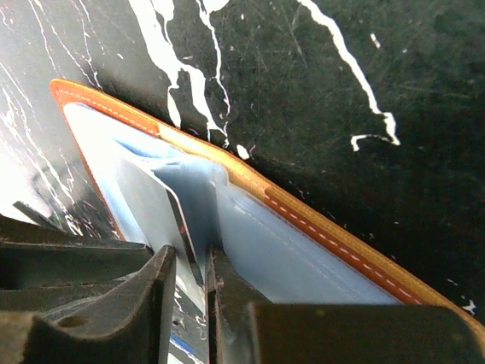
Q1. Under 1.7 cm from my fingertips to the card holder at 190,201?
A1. No.

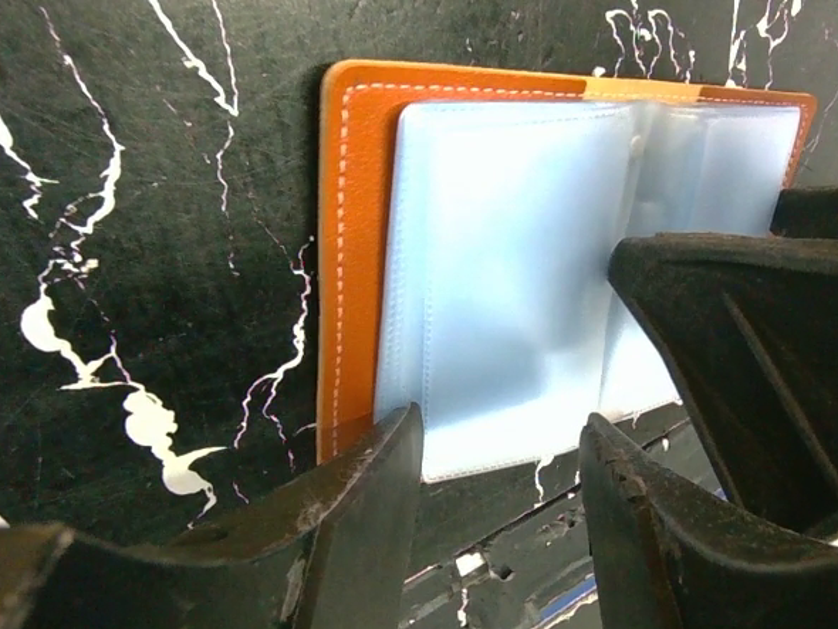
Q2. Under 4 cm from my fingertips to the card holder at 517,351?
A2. Yes.

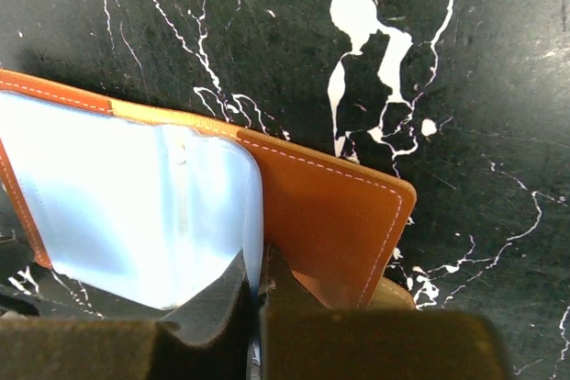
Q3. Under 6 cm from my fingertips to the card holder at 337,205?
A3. Yes.

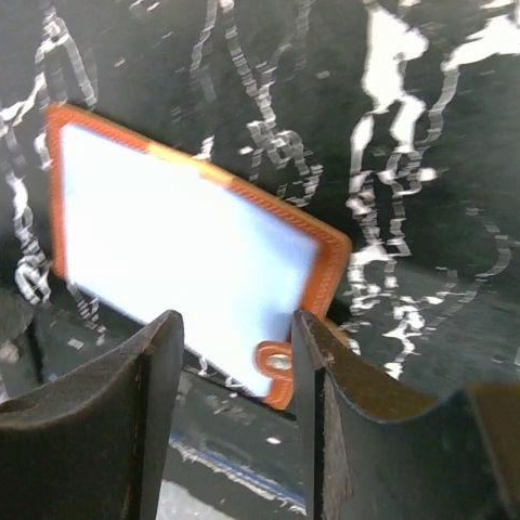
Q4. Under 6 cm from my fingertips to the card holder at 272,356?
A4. No.

